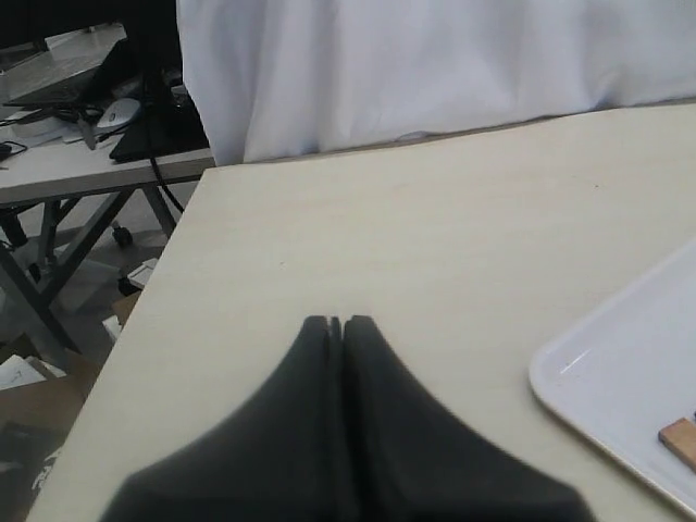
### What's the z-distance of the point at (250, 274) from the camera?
46.7 centimetres

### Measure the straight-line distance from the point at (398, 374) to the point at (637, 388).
28.1 centimetres

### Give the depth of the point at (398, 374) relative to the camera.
8.9 centimetres

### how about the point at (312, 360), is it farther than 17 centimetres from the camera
no

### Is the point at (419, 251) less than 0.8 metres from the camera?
yes

